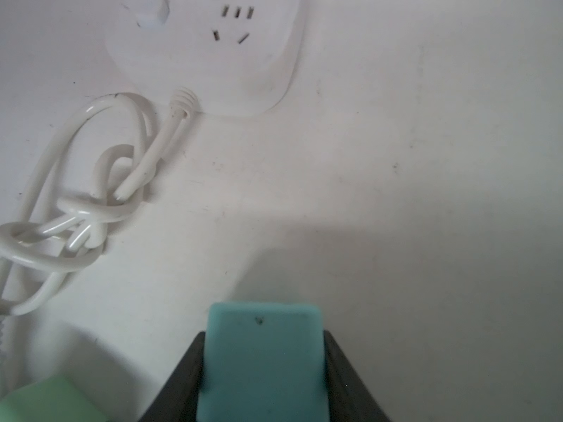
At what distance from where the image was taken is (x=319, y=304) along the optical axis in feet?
0.352

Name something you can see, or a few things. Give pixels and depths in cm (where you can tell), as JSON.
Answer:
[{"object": "knotted white cord", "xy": [73, 219]}, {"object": "desk", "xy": [439, 183], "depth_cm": 11.9}, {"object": "white socket block", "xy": [219, 55], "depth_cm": 10.7}, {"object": "teal plug", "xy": [261, 361], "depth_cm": 7.6}, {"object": "green plug", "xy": [36, 402], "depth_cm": 8.5}]

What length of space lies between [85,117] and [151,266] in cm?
9.6

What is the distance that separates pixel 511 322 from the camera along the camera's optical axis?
4.12 inches

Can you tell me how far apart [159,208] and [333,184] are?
0.089 metres

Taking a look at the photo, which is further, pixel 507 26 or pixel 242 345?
pixel 507 26

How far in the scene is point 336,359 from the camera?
7.9 centimetres

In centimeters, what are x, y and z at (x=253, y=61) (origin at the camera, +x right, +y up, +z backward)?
(-1.3, 6.4, -10.5)

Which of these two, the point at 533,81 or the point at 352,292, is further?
the point at 533,81

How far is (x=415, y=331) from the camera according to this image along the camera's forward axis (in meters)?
0.104

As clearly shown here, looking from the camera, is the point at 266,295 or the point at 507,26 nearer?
the point at 266,295

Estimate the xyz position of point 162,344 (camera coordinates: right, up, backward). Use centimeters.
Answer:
(-5.4, -5.7, -10.4)

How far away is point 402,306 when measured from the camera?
0.107 metres

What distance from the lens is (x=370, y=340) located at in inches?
4.09

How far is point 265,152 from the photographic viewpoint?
0.125 m

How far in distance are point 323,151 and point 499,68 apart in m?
0.104

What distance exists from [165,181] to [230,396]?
96mm

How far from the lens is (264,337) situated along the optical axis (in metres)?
0.078
